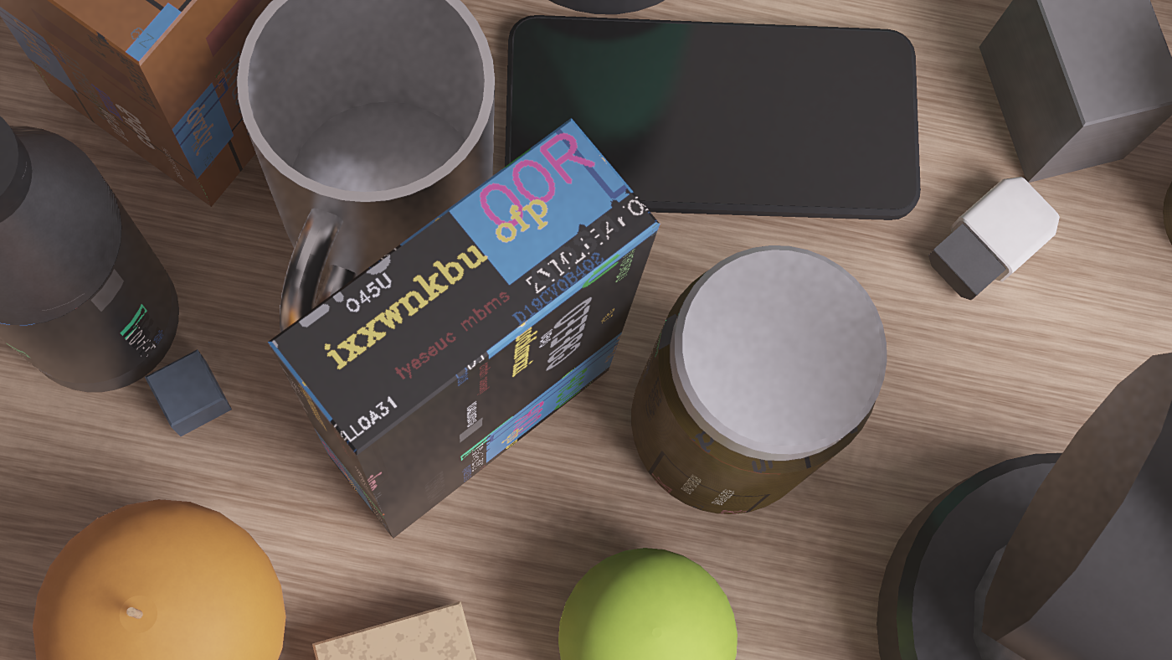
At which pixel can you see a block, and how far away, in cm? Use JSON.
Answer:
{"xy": [187, 393], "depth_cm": 53.9}

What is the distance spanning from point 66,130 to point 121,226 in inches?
4.80

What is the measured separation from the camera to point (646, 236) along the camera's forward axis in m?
0.408

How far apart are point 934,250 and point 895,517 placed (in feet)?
0.308

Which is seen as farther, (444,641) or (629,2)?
(629,2)

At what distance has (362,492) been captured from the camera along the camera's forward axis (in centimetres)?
51.2

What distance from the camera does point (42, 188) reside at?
0.432 meters

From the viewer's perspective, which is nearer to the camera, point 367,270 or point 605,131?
point 367,270

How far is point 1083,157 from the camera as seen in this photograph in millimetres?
582

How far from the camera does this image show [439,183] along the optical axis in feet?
1.555

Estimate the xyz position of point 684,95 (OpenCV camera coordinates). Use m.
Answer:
(0.035, -0.084, 0.587)

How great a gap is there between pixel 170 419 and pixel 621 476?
15.2 cm

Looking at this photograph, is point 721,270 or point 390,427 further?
point 721,270

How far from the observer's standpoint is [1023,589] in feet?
1.338

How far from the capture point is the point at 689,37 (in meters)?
0.593

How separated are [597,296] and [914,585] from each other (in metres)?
0.165

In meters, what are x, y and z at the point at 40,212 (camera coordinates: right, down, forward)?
(-0.144, -0.031, 0.433)

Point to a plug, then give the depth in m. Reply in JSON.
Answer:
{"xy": [994, 237], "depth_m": 0.573}

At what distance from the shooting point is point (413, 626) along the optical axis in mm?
520
